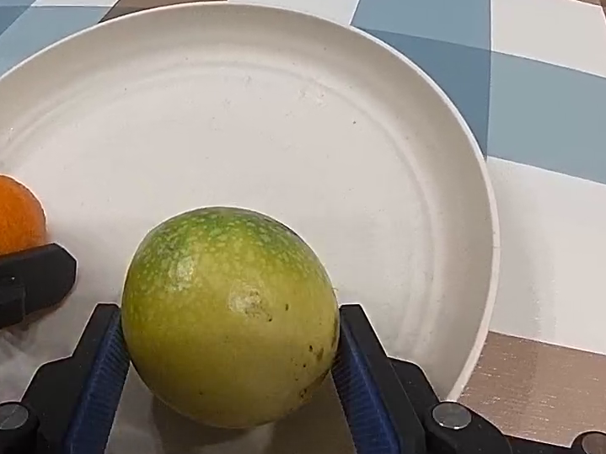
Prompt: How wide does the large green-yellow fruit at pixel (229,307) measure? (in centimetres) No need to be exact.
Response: 5 centimetres.

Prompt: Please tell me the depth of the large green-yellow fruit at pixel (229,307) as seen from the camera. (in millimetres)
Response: 103 millimetres.

